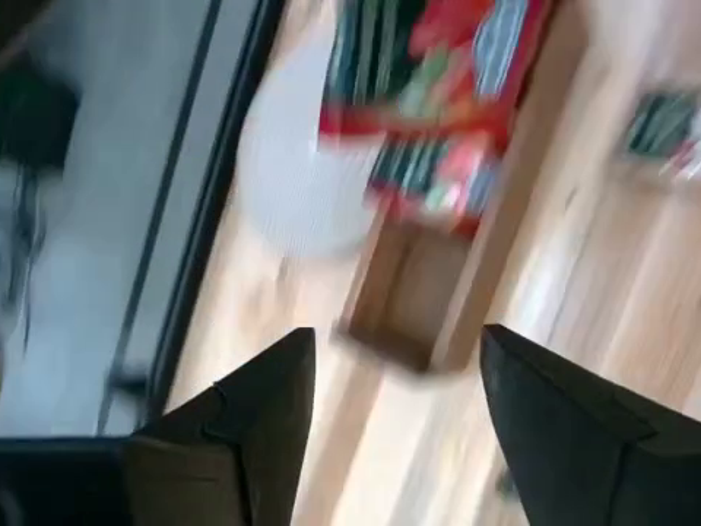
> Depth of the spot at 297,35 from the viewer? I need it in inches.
17.3 in.
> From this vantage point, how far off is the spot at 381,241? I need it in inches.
About 12.4 in.
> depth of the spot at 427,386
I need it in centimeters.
It's 33.4 cm away.
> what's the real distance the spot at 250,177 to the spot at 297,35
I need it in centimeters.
Around 13.8 cm.
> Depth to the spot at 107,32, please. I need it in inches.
Maybe 97.6 in.
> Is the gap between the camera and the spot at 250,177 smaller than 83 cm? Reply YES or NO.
YES.
